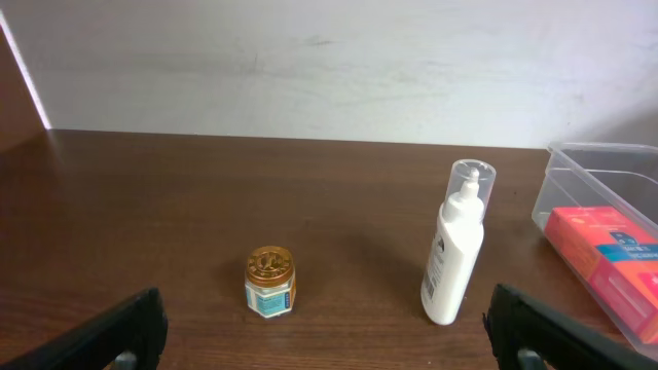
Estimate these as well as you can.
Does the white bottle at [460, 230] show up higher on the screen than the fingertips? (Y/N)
Y
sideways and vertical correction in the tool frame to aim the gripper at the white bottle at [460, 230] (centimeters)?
right 9.3 cm, down 6.2 cm
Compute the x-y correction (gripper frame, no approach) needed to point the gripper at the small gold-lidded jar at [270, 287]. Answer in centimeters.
left 4.7 cm, down 11.8 cm
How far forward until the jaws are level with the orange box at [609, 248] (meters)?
0.176 m
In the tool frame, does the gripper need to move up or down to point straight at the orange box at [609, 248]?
down
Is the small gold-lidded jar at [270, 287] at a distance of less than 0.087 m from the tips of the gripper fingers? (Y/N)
N
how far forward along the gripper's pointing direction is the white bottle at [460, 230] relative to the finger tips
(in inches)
5.1 in
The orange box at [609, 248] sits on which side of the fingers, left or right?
right
